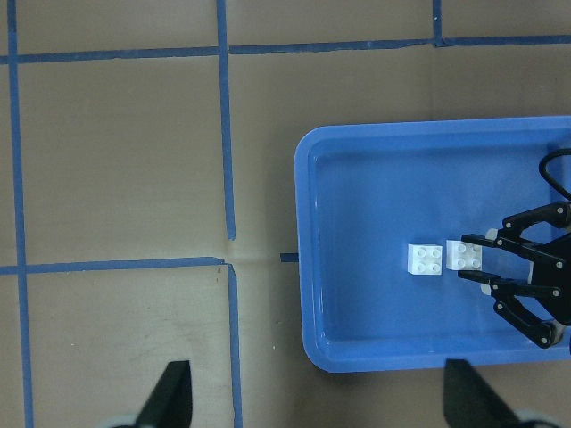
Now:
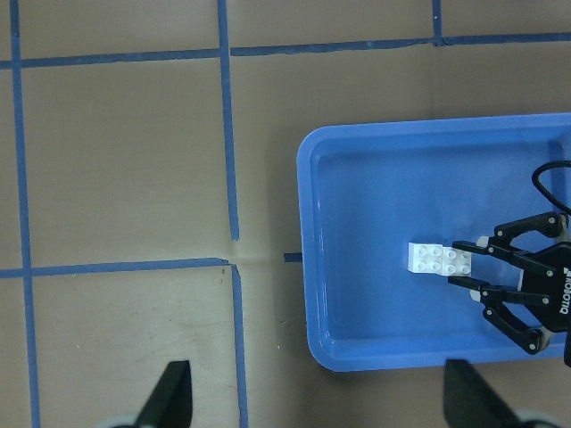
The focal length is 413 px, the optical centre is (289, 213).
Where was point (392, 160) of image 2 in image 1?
[390, 161]
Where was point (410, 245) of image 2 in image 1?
[410, 247]
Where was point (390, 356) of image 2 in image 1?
[385, 357]
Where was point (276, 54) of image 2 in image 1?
[275, 53]
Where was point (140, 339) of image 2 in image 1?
[135, 337]
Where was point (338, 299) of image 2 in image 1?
[334, 299]
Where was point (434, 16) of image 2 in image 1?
[435, 17]
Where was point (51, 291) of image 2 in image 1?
[46, 288]
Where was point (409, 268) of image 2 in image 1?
[409, 270]
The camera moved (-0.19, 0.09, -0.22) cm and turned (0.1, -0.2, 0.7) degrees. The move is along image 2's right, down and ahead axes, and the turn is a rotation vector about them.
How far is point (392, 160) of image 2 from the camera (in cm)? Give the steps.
In image 1: (390, 161)
Lens distortion: small
Without the rotation = (390, 161) rotated by (-0.1, 0.2, -0.7) degrees = (391, 160)
Disparity in x = 391 - 392 = -1 px, too small to triangulate
Estimated depth ~ 47.5 cm
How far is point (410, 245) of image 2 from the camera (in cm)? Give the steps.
In image 1: (410, 247)
Lens distortion: small
Without the rotation = (410, 247) rotated by (-0.1, 0.2, -0.7) degrees = (412, 246)
Disparity in x = 412 - 410 = 2 px, too small to triangulate
Estimated depth ~ 46.4 cm
